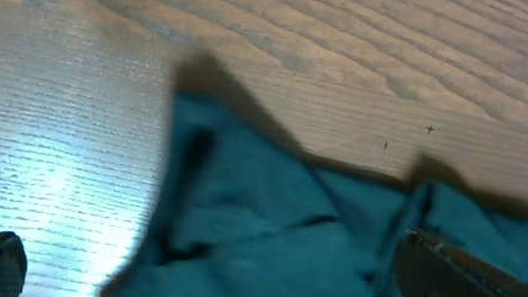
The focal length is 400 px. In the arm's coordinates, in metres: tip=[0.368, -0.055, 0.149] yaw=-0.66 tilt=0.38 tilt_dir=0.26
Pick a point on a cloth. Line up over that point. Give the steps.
Cloth: pixel (265, 255)
Going straight down, the gripper lands at: (148, 126)
Gap right in the picture ≈ 0.078 m
Gap up in the picture ≈ -0.090 m
Picture right, in the arm's axes = (cos(yaw), sin(yaw)) = (cos(-0.66), sin(-0.66)) = (0.790, -0.613)
Picture up, in the arm's axes = (-sin(yaw), cos(yaw)) = (0.613, 0.790)
Move = gap right × picture right + gap up × picture up = 0.078 × (0.790, -0.613) + (-0.090) × (0.613, 0.790) = (0.006, -0.119) m
Goal = tip + move = (0.368, -0.055) + (0.006, -0.119) = (0.374, -0.174) m
Distance to move = √(0.006² + (-0.119)²) = 0.119 m
Lined up before the move (within 0.02 m)? 0.119 ≥ 0.02, so no
